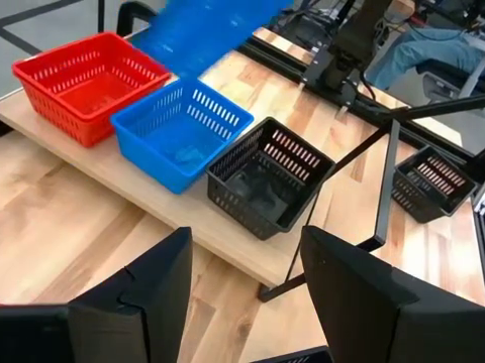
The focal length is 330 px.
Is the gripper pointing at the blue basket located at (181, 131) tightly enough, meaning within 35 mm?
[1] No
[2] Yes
1
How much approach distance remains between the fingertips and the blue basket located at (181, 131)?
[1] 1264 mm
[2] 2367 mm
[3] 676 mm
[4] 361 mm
4
